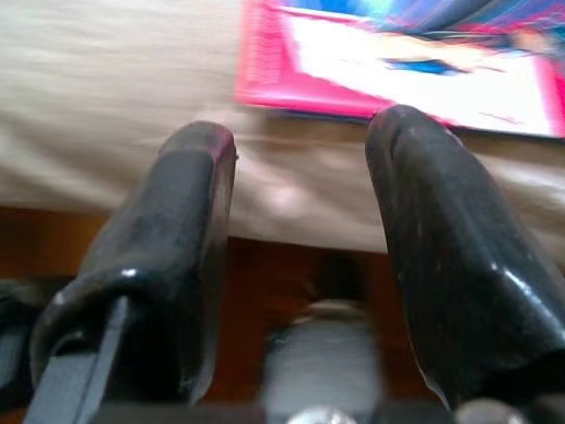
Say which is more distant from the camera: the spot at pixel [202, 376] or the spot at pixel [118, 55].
the spot at pixel [118, 55]
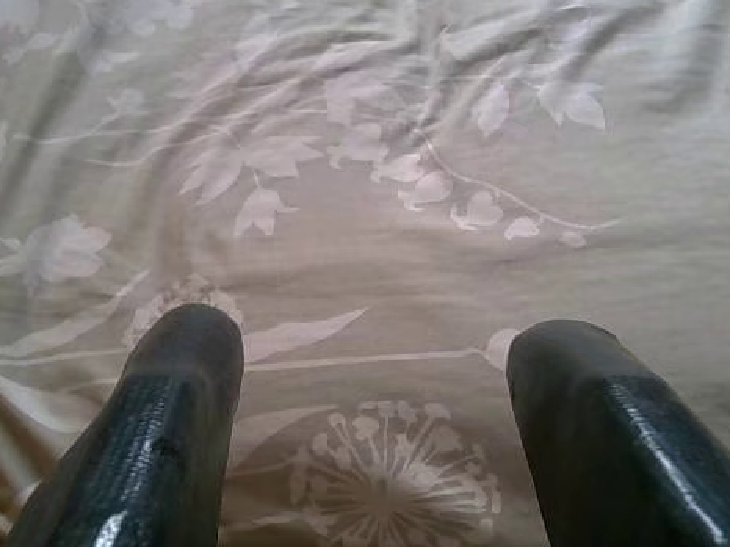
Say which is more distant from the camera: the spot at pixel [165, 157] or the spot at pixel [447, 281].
the spot at pixel [165, 157]
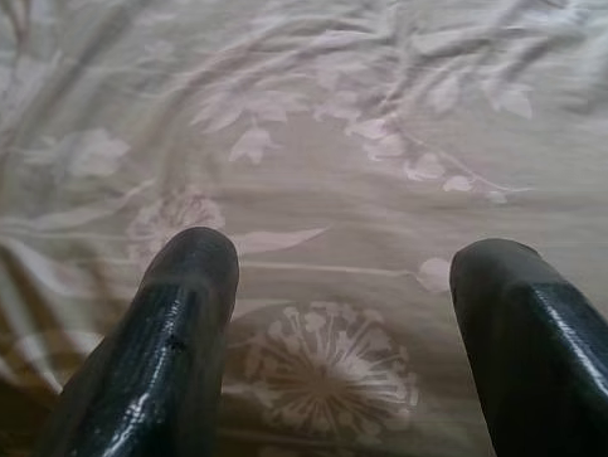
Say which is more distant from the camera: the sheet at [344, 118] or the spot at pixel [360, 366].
the sheet at [344, 118]
